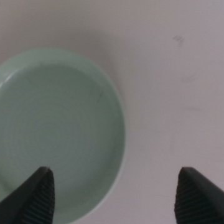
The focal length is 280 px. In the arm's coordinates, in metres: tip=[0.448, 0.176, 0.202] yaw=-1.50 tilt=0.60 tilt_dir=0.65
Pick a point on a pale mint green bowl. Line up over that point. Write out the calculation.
Pale mint green bowl: at (47, 130)
Spot straight below the gripper: (168, 167)
Offset right in the image ≈ -0.132 m
Offset up in the image ≈ 0.038 m
Image right, in the arm's axes = (cos(yaw), sin(yaw)) = (cos(-1.50), sin(-1.50)) = (0.071, -0.997)
Image up, in the arm's axes = (-sin(yaw), cos(yaw)) = (0.997, 0.071)
Move = offset right × image right + offset up × image up = -0.132 × (0.071, -0.997) + 0.038 × (0.997, 0.071) = (0.029, 0.134) m
Target = tip + move = (0.448, 0.176) + (0.029, 0.134) = (0.477, 0.310) m
Distance to move = √(0.029² + 0.134²) = 0.137 m
Lined up before the move (within 0.02 m)? 0.137 ≥ 0.02, so no
